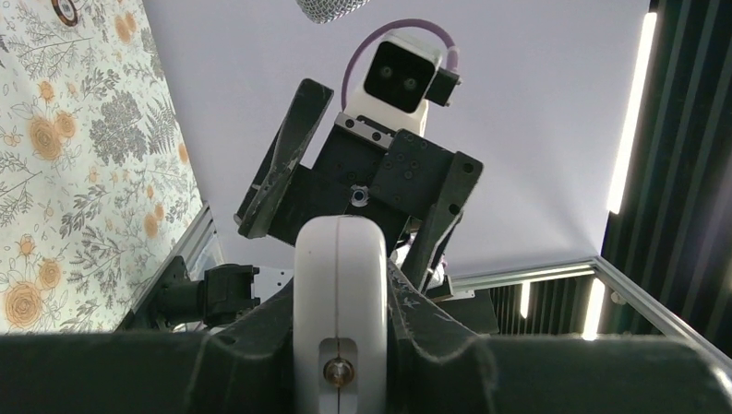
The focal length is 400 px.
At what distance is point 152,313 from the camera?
0.556m

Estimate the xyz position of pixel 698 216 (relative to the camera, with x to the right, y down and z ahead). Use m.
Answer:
(1.696, 0.048, 2.036)

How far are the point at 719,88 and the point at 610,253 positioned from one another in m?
1.228

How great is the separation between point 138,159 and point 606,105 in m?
0.910

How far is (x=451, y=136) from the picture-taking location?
0.858 meters

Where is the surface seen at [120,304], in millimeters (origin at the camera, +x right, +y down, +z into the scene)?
(-313, 125, 494)

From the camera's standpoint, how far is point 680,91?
206.5cm

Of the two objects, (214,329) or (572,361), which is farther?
(214,329)

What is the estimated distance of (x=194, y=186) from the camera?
808 millimetres

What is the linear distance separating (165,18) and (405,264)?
74.7cm

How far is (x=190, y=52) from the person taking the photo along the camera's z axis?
0.744 meters

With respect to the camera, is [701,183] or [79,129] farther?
[701,183]

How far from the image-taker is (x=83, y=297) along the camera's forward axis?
43.0 cm

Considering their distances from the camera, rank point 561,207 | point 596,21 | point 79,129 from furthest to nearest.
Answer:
point 561,207 > point 596,21 > point 79,129

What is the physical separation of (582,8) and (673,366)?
929 mm

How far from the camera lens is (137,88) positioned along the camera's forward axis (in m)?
0.620

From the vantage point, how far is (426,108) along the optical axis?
28.2cm

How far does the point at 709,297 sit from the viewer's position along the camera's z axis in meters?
2.025

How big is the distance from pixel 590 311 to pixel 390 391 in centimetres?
345.4

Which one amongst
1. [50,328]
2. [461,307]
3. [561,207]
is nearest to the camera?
[50,328]

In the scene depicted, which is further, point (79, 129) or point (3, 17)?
point (79, 129)

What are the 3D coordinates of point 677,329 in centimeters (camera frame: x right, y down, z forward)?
(62.2, 24.6, 79.3)

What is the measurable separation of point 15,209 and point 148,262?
23.5 centimetres
